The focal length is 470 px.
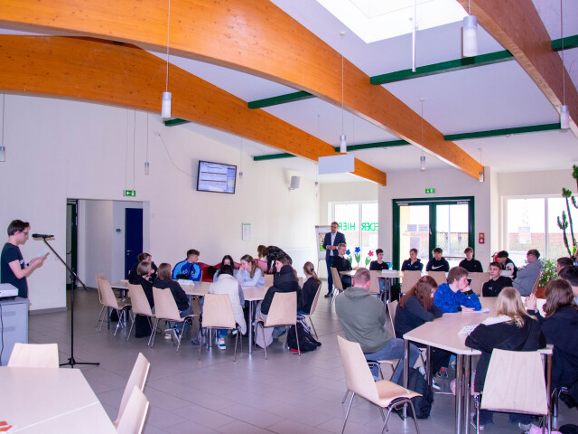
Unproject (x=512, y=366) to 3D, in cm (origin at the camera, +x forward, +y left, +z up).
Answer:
(299, -141, -94)

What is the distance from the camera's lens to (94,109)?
354 inches

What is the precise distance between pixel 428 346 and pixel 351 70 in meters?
3.81

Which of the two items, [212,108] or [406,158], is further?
[406,158]

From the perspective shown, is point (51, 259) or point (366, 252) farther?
point (366, 252)

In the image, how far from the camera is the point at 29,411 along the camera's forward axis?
2061 millimetres

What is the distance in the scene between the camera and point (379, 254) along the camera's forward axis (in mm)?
9902

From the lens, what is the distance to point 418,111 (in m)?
7.92

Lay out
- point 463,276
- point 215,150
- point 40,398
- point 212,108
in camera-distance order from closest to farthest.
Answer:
point 40,398 → point 463,276 → point 212,108 → point 215,150

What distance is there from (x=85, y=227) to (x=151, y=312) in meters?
6.50

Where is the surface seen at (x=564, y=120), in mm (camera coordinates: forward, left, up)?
(5013, -2914, 1016)

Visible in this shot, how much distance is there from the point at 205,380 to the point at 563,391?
10.3 feet

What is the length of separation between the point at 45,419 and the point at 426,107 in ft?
23.1

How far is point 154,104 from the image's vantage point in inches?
265

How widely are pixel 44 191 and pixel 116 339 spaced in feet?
11.6

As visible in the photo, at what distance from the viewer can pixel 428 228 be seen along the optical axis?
12528mm

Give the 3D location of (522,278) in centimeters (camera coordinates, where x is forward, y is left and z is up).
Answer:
(672, -331, -86)

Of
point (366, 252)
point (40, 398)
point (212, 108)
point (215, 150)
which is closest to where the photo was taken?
point (40, 398)

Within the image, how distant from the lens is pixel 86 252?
37.9ft

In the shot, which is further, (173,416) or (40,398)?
(173,416)

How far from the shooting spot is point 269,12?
4.97 metres

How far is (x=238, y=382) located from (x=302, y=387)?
64cm

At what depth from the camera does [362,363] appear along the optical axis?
2.96 meters
